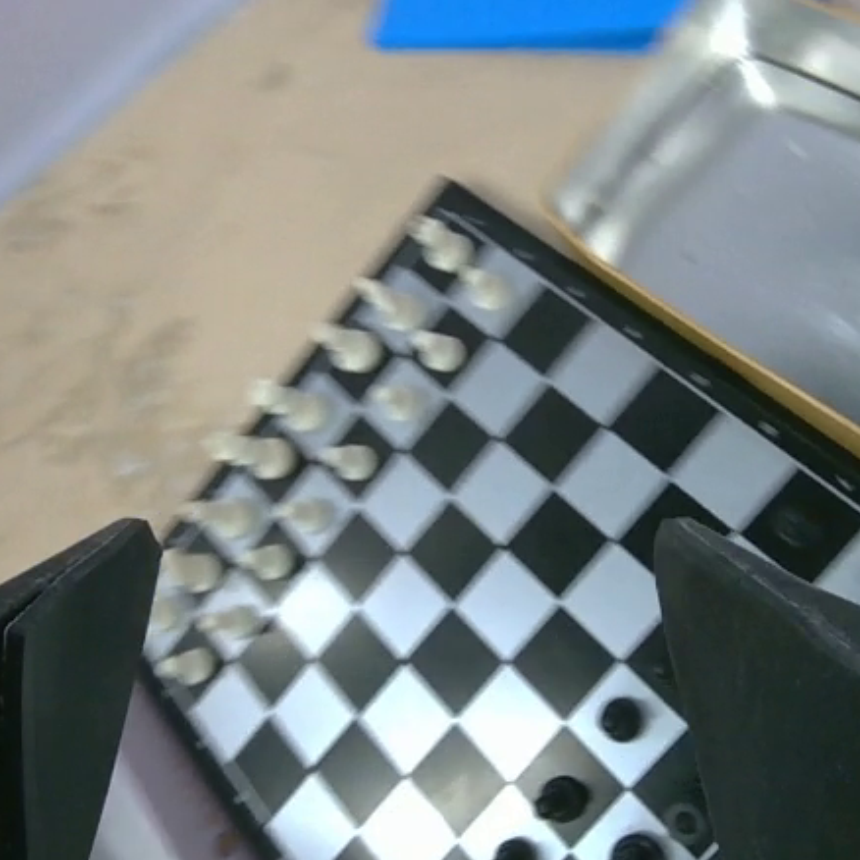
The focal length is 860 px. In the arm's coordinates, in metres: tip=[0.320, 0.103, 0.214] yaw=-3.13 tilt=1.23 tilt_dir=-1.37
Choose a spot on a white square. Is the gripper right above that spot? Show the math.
White square: at (509, 721)
Spot straight below the gripper: (666, 623)
Error right in the picture: about -0.058 m
Error up in the picture: about -0.035 m
Picture right, in the arm's axes = (cos(yaw), sin(yaw)) = (cos(-3.13), sin(-3.13)) = (-1.000, -0.012)
Picture up, in the arm's axes = (-sin(yaw), cos(yaw)) = (0.012, -1.000)
Move = error right * picture right + error up * picture up = -0.058 * (-1.000, -0.012) + (-0.035) * (0.012, -1.000) = (0.058, 0.036) m
New position = tip + move = (0.320, 0.103) + (0.058, 0.036) = (0.378, 0.139) m
Distance to move = sqrt(0.058^2 + 0.036^2) = 0.068 m
Lined up (within 0.02 m)? 0.068 >= 0.02, so no
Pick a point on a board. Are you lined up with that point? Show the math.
Board: at (381, 721)
Spot straight below the gripper: (666, 623)
Error right in the picture: about -0.115 m
Error up in the picture: about -0.036 m
Picture right, in the arm's axes = (cos(yaw), sin(yaw)) = (cos(-3.13), sin(-3.13)) = (-1.000, -0.012)
Picture up, in the arm's axes = (-sin(yaw), cos(yaw)) = (0.012, -1.000)
Move = error right * picture right + error up * picture up = -0.115 * (-1.000, -0.012) + (-0.036) * (0.012, -1.000) = (0.115, 0.037) m
New position = tip + move = (0.320, 0.103) + (0.115, 0.037) = (0.435, 0.140) m
Distance to move = sqrt(0.115^2 + 0.037^2) = 0.121 m
Lined up (within 0.02 m)? 0.121 >= 0.02, so no
